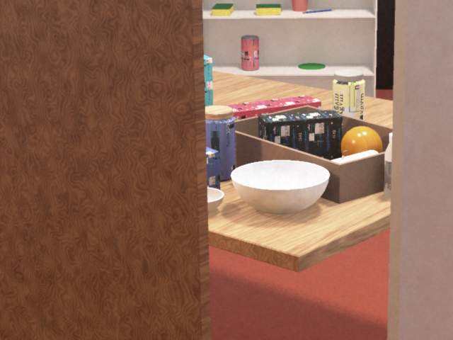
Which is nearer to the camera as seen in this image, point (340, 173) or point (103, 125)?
point (103, 125)

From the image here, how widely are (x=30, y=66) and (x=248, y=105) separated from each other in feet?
2.639

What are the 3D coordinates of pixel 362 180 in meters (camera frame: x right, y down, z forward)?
(0.254, 0.019, 2.100)

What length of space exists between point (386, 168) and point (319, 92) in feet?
2.835

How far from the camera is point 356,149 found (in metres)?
2.234

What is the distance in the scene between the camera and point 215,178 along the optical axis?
7.023 ft

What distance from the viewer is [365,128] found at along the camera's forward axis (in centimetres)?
225.2

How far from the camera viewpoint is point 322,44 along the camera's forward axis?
4.200 metres

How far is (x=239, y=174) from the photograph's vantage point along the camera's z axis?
2088mm

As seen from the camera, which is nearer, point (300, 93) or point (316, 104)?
point (316, 104)

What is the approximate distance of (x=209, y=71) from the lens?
2.469m

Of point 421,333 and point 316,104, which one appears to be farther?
point 316,104

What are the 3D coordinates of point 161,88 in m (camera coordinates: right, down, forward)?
(-0.092, -0.115, 1.599)

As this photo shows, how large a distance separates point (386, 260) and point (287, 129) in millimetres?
1274

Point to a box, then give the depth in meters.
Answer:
(305, 132), 2.287 meters

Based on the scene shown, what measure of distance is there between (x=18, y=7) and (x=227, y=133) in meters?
0.562

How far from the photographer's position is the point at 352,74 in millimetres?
2426

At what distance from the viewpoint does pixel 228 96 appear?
9.546ft
